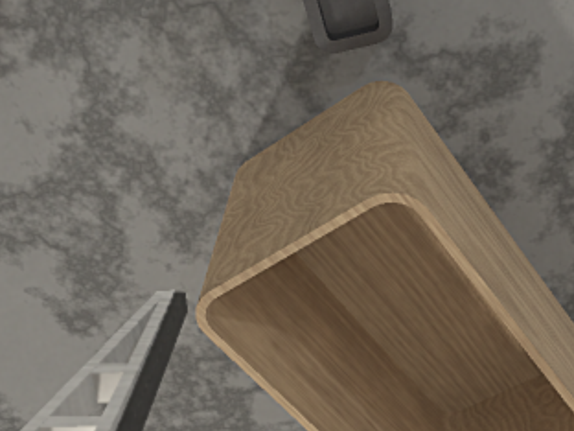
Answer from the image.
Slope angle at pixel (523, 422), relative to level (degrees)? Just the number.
90
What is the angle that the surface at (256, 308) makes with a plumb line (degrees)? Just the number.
0
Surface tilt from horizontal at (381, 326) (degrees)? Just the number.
1
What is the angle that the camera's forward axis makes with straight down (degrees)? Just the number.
34
